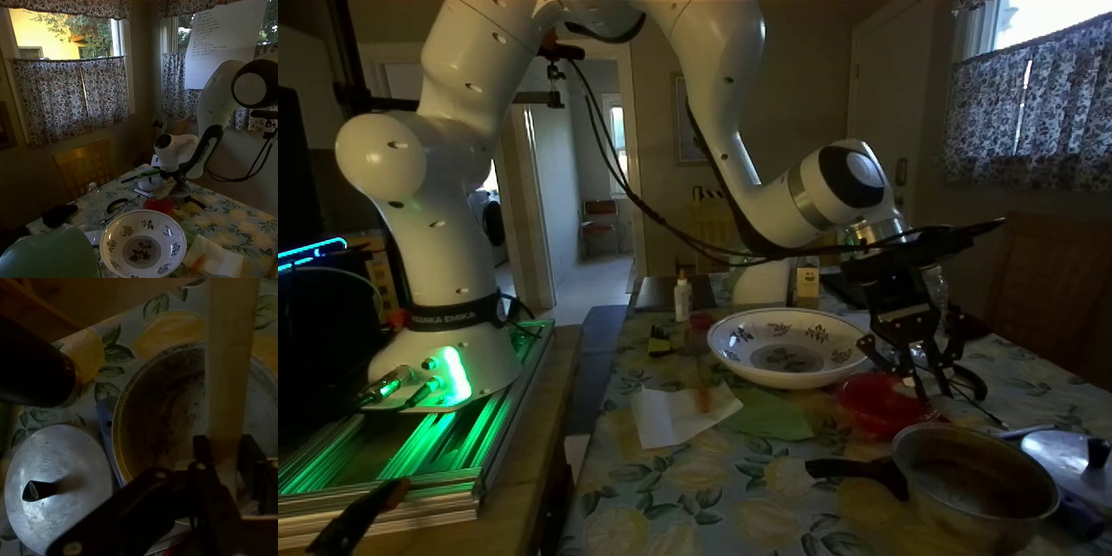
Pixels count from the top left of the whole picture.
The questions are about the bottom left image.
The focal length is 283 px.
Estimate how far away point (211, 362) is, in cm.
13.5
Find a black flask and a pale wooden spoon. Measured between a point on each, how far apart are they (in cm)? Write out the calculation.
Black flask: at (9, 351), depth ≈ 26.7 cm
Pale wooden spoon: at (230, 355), depth ≈ 13.0 cm
Offset in the image plane ≈ 18.3 cm
Depth offset = 26.7 - 13.0 = 13.7 cm
Total distance = √(offset in the image plane² + depth offset²) = √(18.3² + 13.7²) = 22.9 cm
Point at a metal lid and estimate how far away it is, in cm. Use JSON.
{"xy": [56, 459], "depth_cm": 33.5}
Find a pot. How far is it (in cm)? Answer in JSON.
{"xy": [272, 389], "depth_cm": 24.9}
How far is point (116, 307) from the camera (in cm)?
131.5
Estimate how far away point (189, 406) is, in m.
0.315
